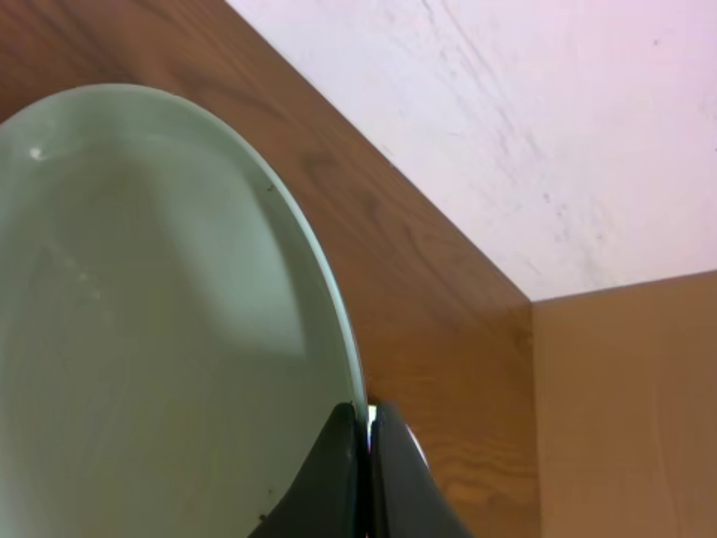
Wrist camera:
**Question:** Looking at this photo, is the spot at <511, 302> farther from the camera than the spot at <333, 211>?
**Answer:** Yes.

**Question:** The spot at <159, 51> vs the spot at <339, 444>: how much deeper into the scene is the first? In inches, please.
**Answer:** About 11.2in.

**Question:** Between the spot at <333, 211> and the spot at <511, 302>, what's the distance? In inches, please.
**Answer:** They're about 16.8in apart.

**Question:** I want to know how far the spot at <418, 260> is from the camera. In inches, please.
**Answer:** It's roughly 23.1in from the lens.

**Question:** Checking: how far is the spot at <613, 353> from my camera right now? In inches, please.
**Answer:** I'd estimate 29.3in.

